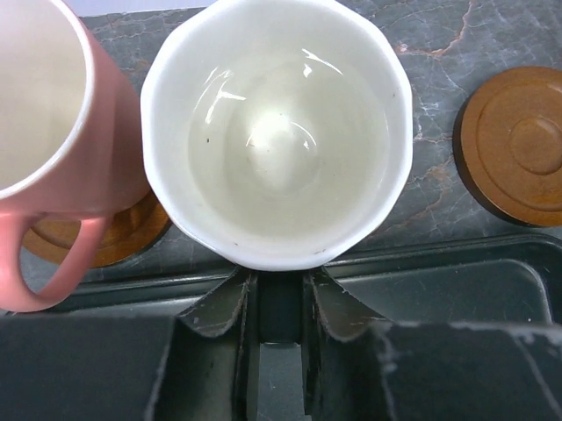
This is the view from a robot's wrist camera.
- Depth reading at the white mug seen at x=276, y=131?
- 0.156 m.
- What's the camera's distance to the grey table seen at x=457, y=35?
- 0.246 m.
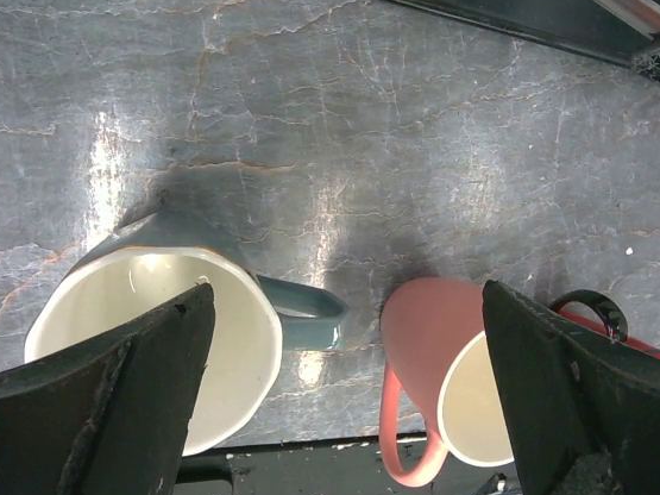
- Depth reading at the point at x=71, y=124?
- 0.240 m.
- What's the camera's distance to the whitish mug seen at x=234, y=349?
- 0.200 m.
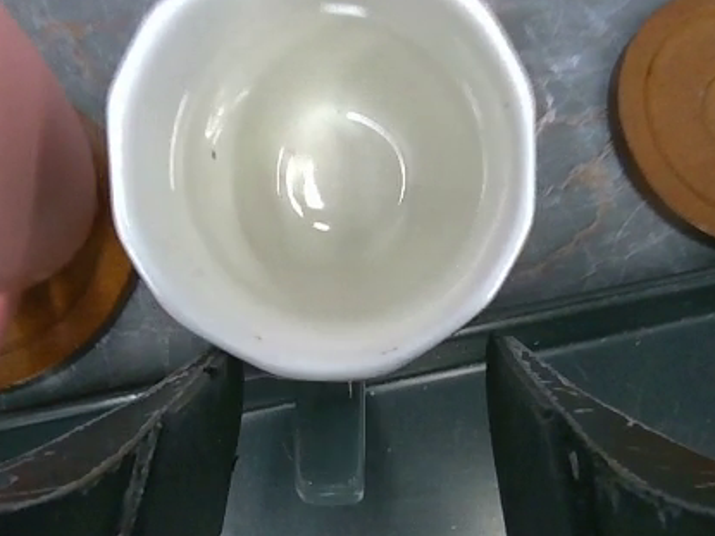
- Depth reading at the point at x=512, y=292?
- 0.246 m.
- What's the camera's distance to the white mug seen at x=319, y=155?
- 0.153 m.
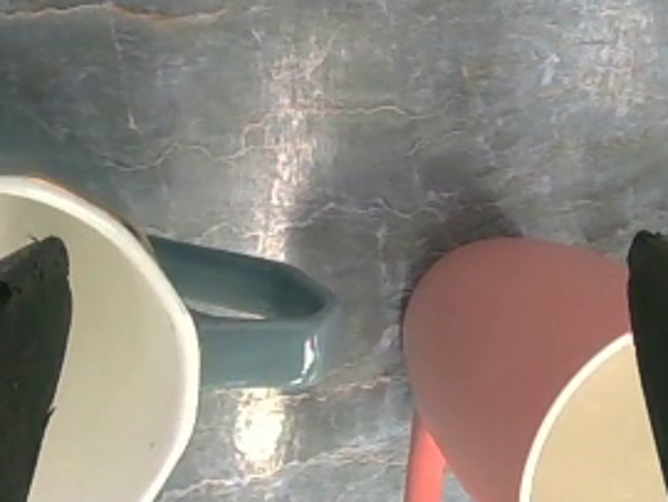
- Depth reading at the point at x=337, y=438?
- 0.329 m.
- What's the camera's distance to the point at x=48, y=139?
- 0.267 m.
